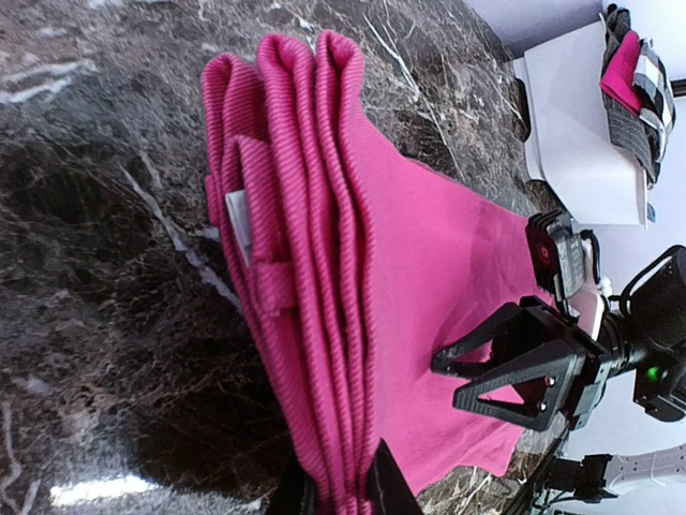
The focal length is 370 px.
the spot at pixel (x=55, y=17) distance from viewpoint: 0.102 m
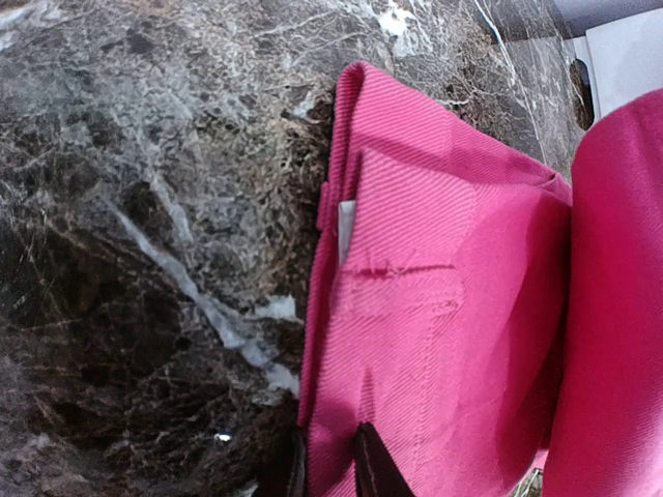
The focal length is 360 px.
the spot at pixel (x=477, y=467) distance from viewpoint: 0.144 m
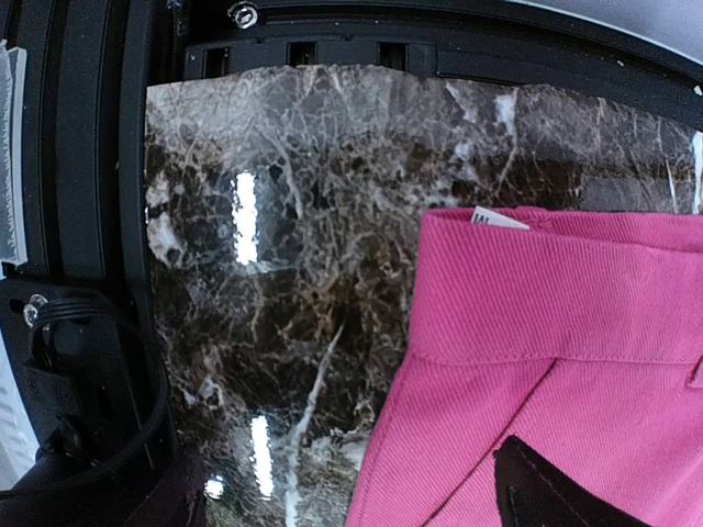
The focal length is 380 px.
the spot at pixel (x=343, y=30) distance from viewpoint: 0.113 m
